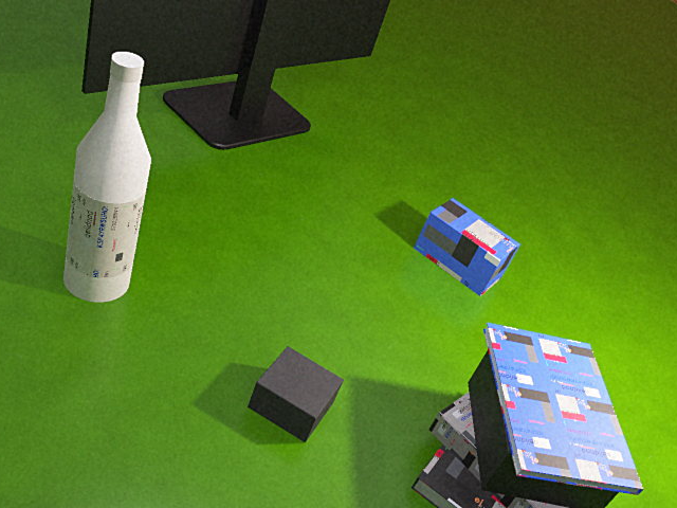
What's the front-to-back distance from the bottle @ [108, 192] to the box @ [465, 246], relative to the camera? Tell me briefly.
312 millimetres more distance.
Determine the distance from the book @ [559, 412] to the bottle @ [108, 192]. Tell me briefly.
Looks like 532 millimetres.
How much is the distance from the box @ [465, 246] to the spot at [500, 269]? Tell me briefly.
Close to 68 millimetres.
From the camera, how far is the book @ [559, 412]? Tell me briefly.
It's 808 millimetres away.
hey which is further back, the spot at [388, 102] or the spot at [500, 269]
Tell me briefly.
The spot at [388, 102] is further away.
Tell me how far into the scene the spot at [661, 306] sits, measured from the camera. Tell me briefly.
Close to 1273 millimetres.
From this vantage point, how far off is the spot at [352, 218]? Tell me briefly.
The depth is 1198 millimetres.
